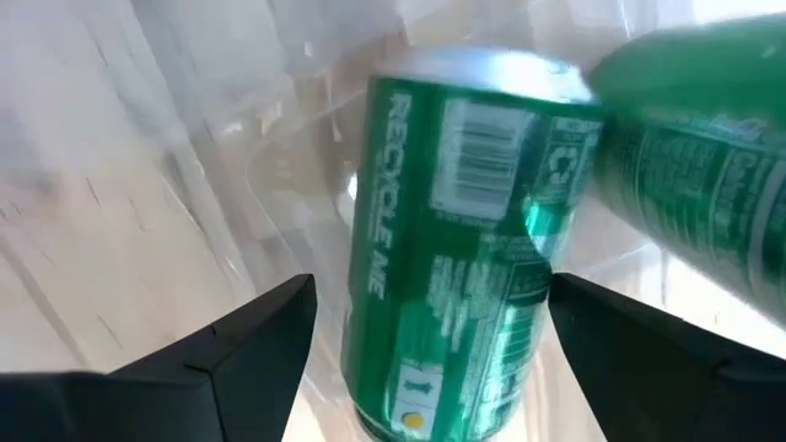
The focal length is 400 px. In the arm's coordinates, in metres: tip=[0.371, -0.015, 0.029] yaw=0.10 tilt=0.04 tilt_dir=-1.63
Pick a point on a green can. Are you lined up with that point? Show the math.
Green can: pixel (461, 233)
Going straight down, the gripper lands at: (438, 290)
Offset right in the picture ≈ 0.002 m
Offset up in the picture ≈ 0.025 m
Picture right, in the arm's axes = (cos(yaw), sin(yaw)) = (cos(0.10), sin(0.10)) = (0.995, 0.100)
Picture up, in the arm's axes = (-sin(yaw), cos(yaw)) = (-0.100, 0.995)
Move = offset right × picture right + offset up × picture up = 0.002 × (0.995, 0.100) + 0.025 × (-0.100, 0.995) = (-0.001, 0.025) m
Goal = tip + move = (0.371, -0.015) + (-0.001, 0.025) = (0.370, 0.010) m
Distance to move = √((-0.001)² + 0.025²) = 0.025 m
Lined up (within 0.02 m)? 0.025 ≥ 0.02, so no
